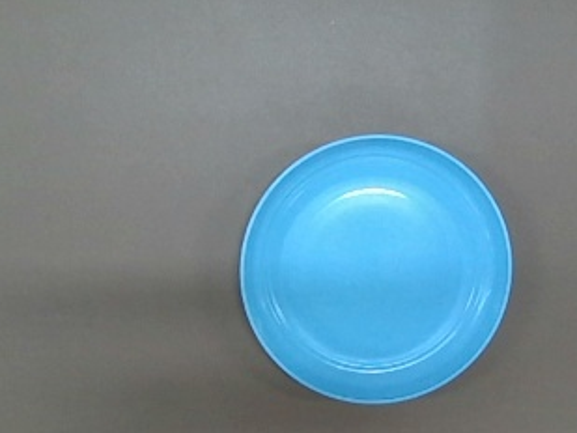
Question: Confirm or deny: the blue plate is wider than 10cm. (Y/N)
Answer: Y

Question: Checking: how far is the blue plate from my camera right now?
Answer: Somewhere near 53.9cm.

